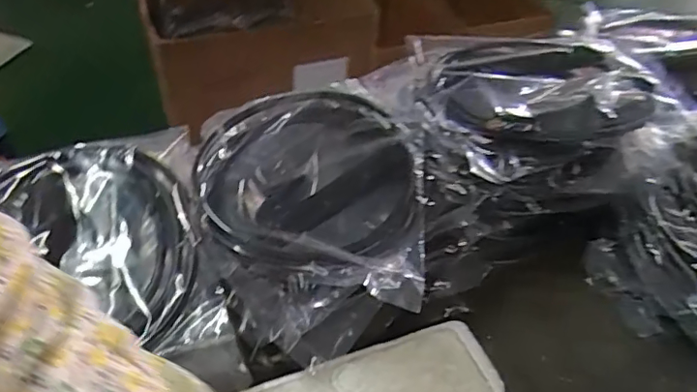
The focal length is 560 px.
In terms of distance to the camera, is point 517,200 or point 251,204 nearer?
point 251,204

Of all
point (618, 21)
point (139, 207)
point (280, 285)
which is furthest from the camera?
point (618, 21)

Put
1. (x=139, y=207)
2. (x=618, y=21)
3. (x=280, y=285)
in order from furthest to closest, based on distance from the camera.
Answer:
(x=618, y=21)
(x=139, y=207)
(x=280, y=285)

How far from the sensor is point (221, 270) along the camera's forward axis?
0.47 m

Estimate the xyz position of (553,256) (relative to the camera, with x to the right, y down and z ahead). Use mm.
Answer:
(232, 68, 645)

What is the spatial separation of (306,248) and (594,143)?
1.075 ft

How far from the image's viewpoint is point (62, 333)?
11.25 inches

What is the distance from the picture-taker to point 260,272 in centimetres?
46.0

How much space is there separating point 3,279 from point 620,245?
1.920ft

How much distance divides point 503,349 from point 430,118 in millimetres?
249

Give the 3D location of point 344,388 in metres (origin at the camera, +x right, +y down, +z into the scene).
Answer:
(-0.004, 0.163, 0.471)

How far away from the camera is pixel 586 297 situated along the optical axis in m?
0.62

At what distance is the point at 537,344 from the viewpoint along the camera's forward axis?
584mm

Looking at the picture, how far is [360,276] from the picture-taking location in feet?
1.47

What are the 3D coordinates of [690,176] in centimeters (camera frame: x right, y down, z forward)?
(33.9, -1.9, 57.2)

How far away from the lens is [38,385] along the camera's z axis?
10.64 inches

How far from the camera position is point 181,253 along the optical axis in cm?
48.7

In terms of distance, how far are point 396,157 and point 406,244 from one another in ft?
0.31

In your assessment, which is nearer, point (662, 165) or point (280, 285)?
point (280, 285)

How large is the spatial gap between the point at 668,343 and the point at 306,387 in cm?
37.3

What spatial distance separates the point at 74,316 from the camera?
29.9 cm

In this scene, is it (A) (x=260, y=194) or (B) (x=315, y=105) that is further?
(B) (x=315, y=105)

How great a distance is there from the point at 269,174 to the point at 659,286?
0.42m
